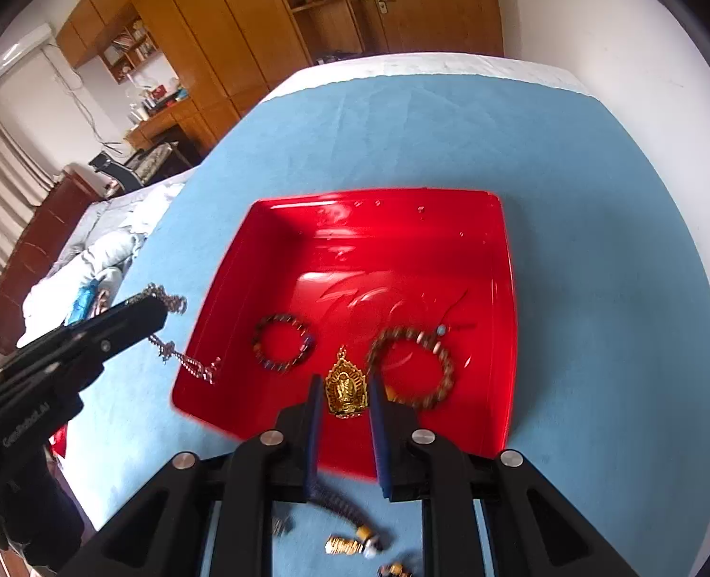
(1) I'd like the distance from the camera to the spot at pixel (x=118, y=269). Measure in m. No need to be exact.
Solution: 1.02
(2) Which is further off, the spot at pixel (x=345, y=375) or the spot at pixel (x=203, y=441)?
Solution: spot at pixel (x=203, y=441)
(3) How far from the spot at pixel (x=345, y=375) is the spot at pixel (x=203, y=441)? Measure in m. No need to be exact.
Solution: 0.22
